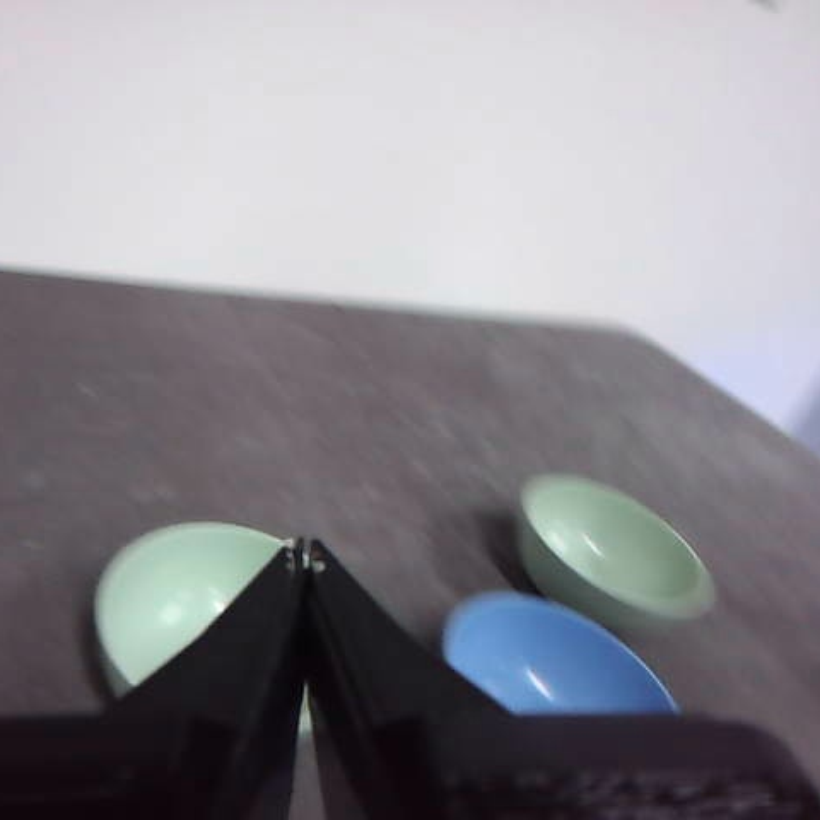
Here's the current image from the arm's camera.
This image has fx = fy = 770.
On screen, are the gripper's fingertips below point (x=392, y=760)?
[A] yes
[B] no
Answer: [B] no
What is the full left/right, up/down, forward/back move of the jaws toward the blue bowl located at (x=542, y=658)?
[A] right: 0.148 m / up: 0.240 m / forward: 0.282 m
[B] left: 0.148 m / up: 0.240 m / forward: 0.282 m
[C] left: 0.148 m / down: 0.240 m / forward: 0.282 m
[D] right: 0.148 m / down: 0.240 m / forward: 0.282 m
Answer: [D] right: 0.148 m / down: 0.240 m / forward: 0.282 m
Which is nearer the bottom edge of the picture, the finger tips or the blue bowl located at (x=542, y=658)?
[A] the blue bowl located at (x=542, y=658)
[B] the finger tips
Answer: [A] the blue bowl located at (x=542, y=658)
